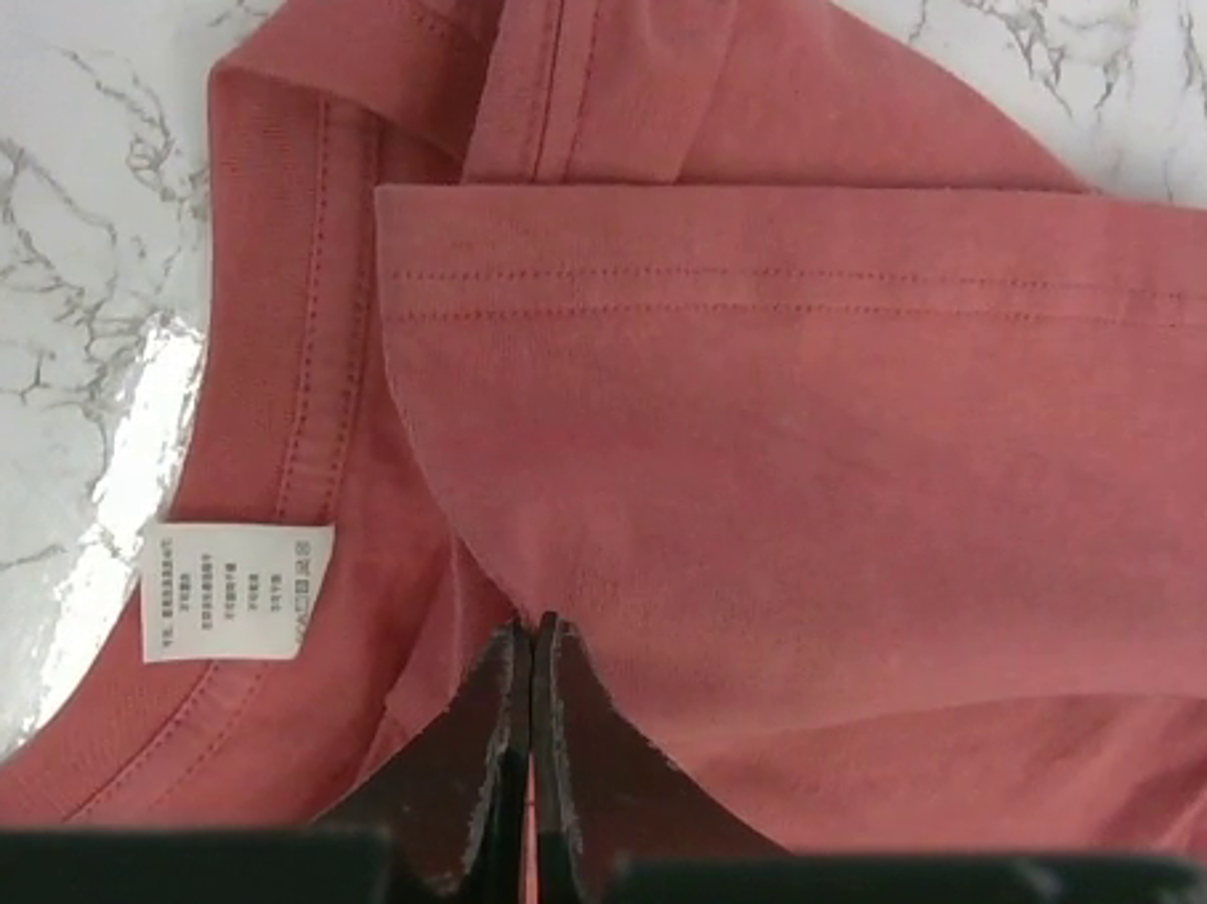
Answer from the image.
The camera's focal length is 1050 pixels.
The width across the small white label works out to thirty-two millimetres.
